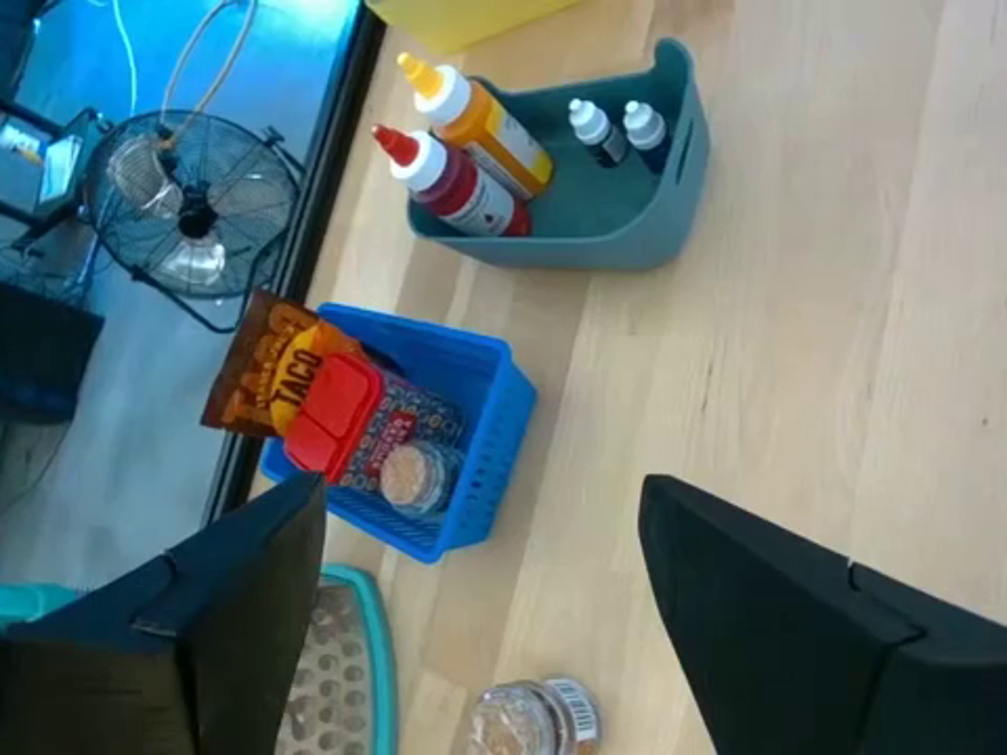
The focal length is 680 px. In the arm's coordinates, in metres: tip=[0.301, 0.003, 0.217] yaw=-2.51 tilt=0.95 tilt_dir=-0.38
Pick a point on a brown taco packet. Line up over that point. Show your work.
Brown taco packet: at (282, 344)
Where the gripper would land: (775, 608)
Offset right in the image ≈ -0.200 m
Offset up in the image ≈ 0.143 m
Image right, in the arm's axes = (cos(yaw), sin(yaw)) = (cos(-2.51), sin(-2.51)) = (-0.807, -0.590)
Image up, in the arm's axes = (-sin(yaw), cos(yaw)) = (0.590, -0.807)
Move = offset right × image right + offset up × image up = -0.200 × (-0.807, -0.590) + 0.143 × (0.590, -0.807) = (0.246, 0.003) m
New position = tip + move = (0.301, 0.003) + (0.246, 0.003) = (0.547, 0.006) m
Length of the move = √(0.246² + 0.003²) = 0.246 m
Already lined up (within 0.02 m)? 0.246 ≥ 0.02, so no
